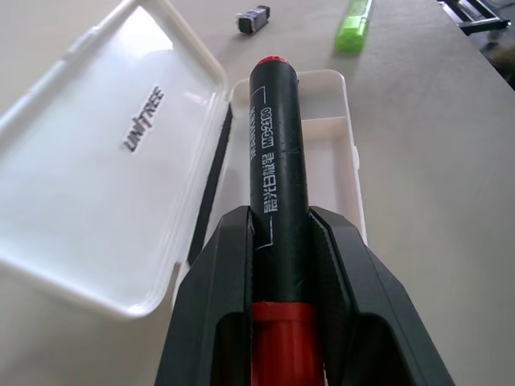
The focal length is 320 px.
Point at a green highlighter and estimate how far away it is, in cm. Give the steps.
Position in the image: (351, 36)
Opposite edges: (342, 21), (367, 29)
Span in the image = √((367 - 342)² + (29 - 21)²) = 26 px
Real span ≈ 2.4 cm
Depth = focal length · real span / span in the image = 320 · 2.4 / 26 = 29.5 cm
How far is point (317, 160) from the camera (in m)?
0.199
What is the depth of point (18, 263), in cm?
10.3
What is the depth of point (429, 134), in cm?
20.3
